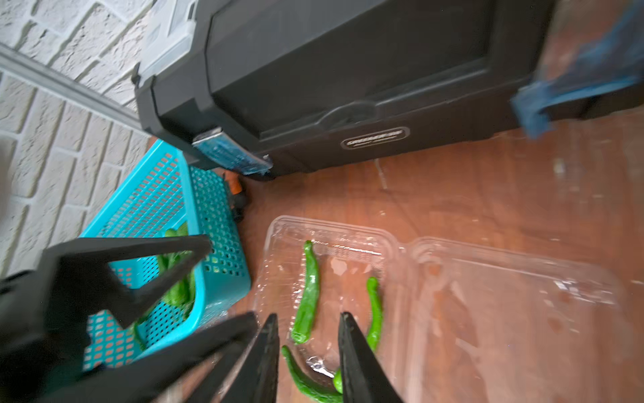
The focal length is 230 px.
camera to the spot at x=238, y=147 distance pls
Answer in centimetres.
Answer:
21.4
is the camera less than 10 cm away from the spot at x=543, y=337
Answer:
no
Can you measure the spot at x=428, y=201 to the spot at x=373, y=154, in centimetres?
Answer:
7.2
